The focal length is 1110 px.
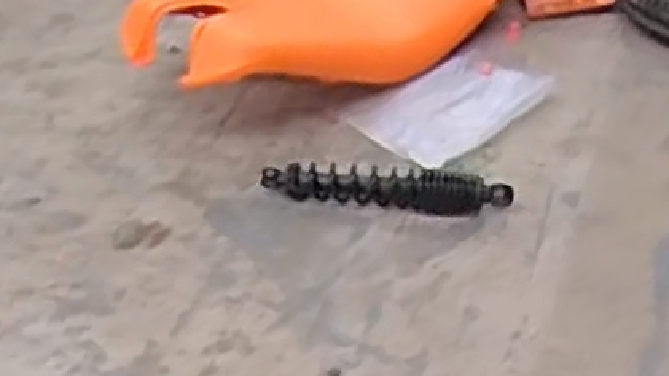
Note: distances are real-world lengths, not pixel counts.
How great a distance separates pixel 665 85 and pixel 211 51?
0.561m

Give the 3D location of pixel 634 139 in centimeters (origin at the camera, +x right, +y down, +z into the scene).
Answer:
(35.4, -5.7, 129.9)

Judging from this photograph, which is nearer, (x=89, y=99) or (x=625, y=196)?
(x=625, y=196)

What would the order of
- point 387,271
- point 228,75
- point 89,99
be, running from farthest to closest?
point 89,99 → point 228,75 → point 387,271

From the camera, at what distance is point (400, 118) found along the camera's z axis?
1.369 meters

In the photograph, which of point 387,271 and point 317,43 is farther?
point 317,43

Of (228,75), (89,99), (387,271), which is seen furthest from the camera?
(89,99)

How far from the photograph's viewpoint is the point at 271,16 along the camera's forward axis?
1300 millimetres

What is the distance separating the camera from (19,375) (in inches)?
43.71

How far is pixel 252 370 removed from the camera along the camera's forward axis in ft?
3.602

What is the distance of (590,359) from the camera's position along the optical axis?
1056mm

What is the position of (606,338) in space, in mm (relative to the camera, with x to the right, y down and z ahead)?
(265, 147, 1077)

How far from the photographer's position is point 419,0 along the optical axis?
1664 millimetres

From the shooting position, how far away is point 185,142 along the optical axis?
139.5cm

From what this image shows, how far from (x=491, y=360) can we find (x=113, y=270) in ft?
1.399

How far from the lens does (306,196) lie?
126.9cm

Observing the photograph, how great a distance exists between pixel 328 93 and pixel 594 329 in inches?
20.46

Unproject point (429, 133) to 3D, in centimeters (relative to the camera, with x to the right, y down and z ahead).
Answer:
(11.5, -6.7, 134.9)

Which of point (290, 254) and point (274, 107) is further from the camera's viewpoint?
point (274, 107)

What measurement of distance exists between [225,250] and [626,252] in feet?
1.425

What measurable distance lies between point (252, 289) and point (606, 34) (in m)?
0.610

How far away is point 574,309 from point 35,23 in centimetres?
93.8

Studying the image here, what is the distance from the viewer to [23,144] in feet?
4.603
